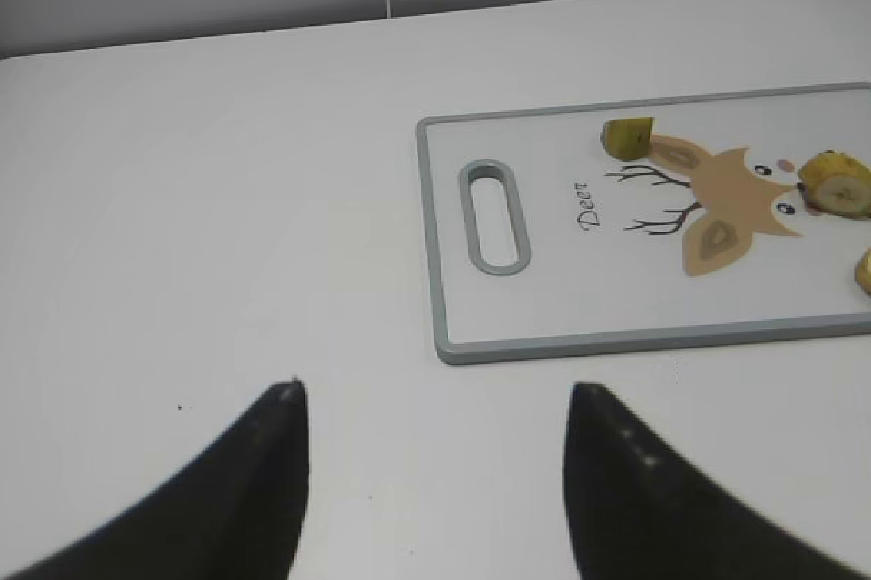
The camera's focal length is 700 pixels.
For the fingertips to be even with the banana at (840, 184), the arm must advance thirty-four centimetres.
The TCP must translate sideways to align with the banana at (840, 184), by twenty-six centimetres to the right.
